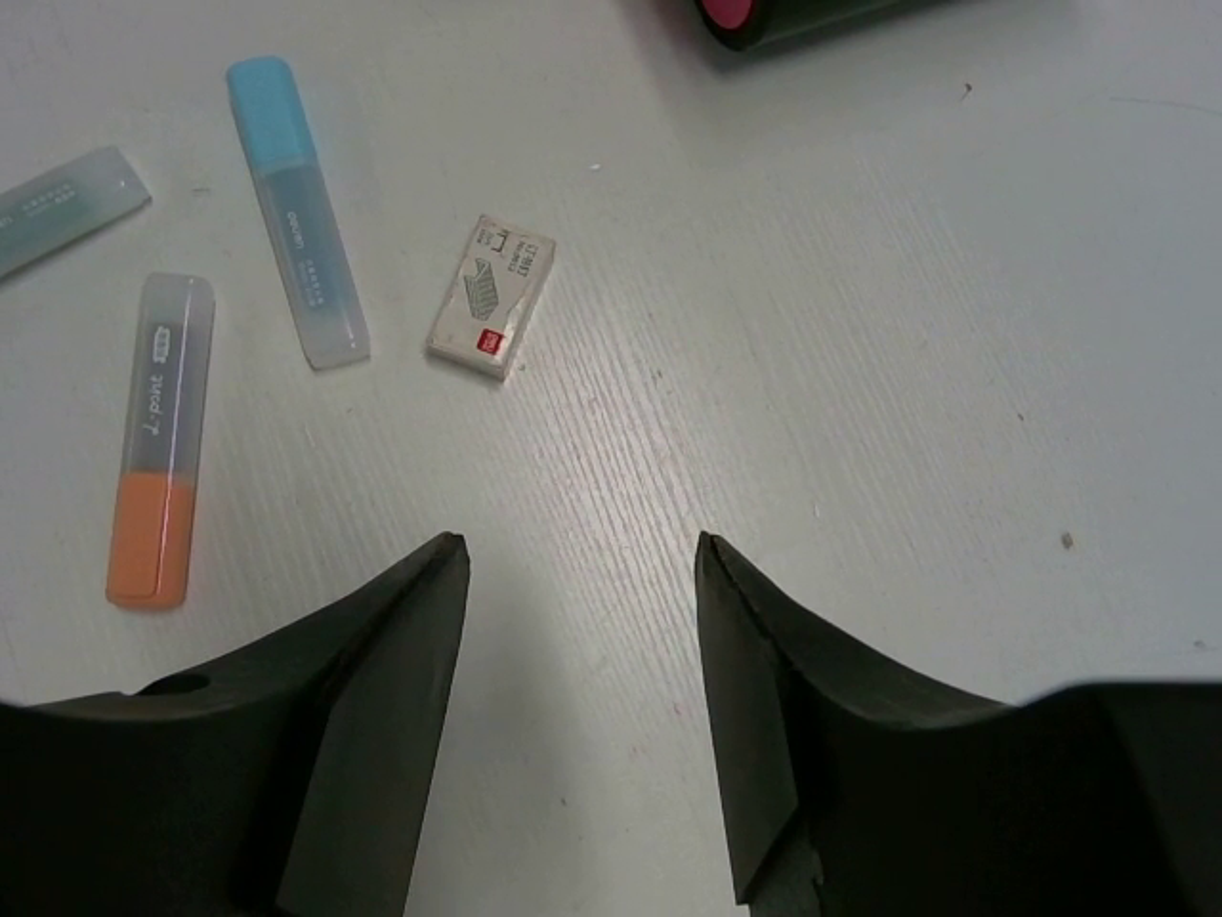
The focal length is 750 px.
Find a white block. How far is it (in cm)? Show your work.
Location: (493, 297)
Edges: (465, 364), (519, 229)
Size in the image = sqrt((519 - 465)^2 + (364 - 229)^2) = 145 px
Actual size ≈ 5.6 cm
Distance from the camera = focal length * actual size / size in the image = 750 * 5.6 / 145 = 29.0 cm
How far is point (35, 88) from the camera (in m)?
0.279
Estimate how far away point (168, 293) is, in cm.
26.4
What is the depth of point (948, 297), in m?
0.321
